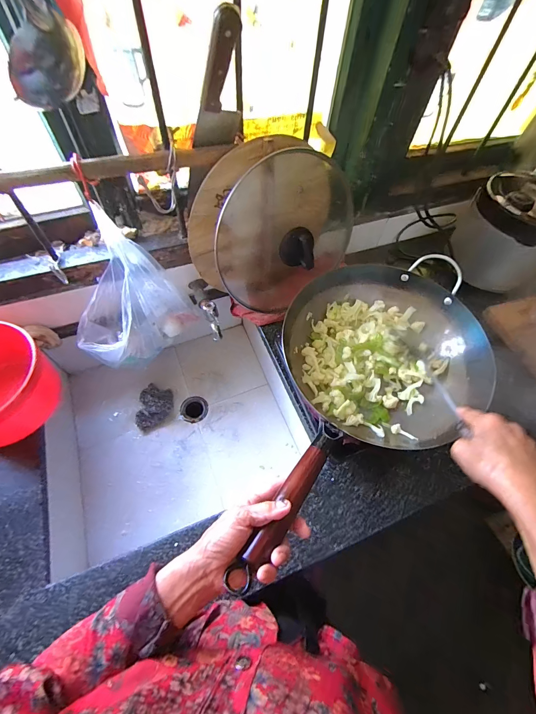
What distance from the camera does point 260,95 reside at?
530mm

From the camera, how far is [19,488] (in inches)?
19.15

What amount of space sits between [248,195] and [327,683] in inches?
24.60

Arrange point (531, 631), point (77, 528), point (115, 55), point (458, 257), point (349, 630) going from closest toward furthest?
point (531, 631) < point (115, 55) < point (77, 528) < point (458, 257) < point (349, 630)

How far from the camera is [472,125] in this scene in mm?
697

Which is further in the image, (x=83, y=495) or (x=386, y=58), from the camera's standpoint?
(x=83, y=495)

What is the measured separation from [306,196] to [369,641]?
4.403 ft

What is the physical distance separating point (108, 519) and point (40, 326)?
41.3 cm

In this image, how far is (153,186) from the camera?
596 millimetres

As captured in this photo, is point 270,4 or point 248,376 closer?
point 270,4

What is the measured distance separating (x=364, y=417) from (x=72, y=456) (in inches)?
24.79

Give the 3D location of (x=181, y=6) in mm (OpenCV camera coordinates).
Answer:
(-117, -477, 415)

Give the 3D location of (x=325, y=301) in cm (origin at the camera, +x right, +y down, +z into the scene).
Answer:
(11.0, -10.8, 58.8)

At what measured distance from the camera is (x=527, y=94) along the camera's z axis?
705 millimetres

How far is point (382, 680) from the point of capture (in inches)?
11.68

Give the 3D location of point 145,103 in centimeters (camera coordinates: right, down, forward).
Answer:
(-19.7, -40.8, 49.1)

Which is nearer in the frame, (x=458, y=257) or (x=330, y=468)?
(x=330, y=468)

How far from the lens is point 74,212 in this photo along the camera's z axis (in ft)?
1.93

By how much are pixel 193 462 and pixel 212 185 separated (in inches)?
21.98

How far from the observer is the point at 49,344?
0.63 meters

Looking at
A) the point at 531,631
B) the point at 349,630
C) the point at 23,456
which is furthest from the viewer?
the point at 349,630

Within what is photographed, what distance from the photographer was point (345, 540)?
0.48m

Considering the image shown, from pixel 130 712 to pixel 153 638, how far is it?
0.278 ft
